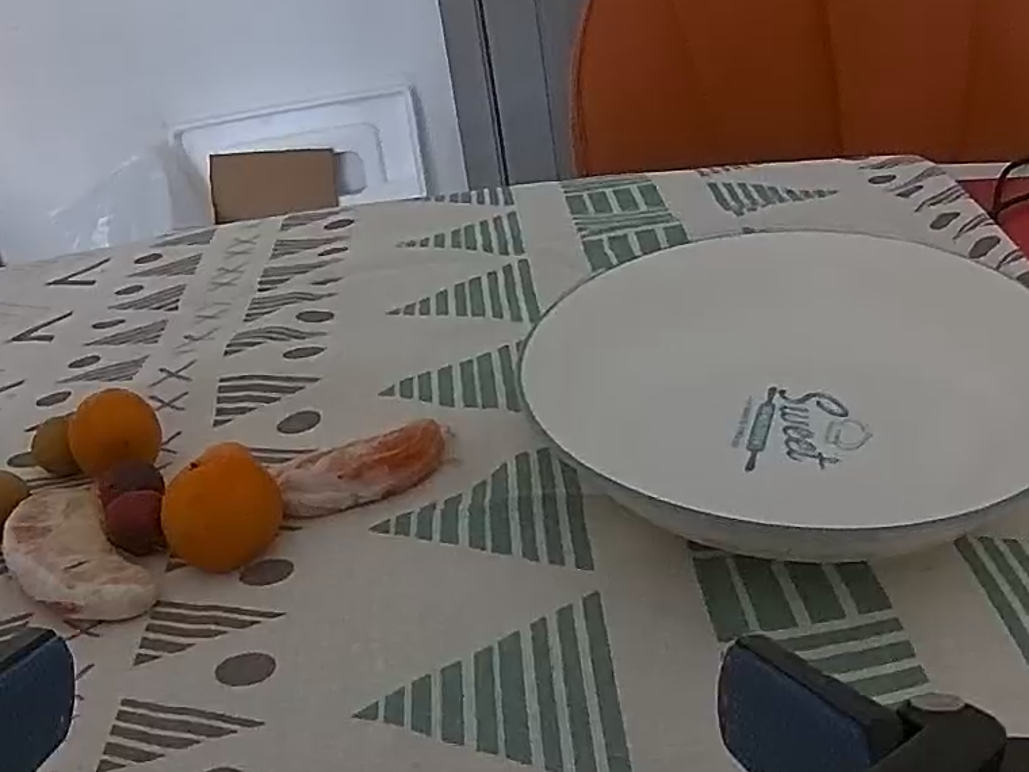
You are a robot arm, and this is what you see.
> Tell me how wide the small orange fruit @ [222, 508] is.
[A] 7.4 cm
[B] 4.3 cm
B
> Find the distance between the white plate @ [779, 392] and the camera.
[A] 75.3 cm
[B] 18.1 cm
[C] 36.9 cm
[D] 8.9 cm
C
> What distance is the small orange fruit @ [222, 508] from the camera at?
[A] 20.7 cm
[B] 33.5 cm
[C] 7.8 cm
[D] 12.7 cm
B
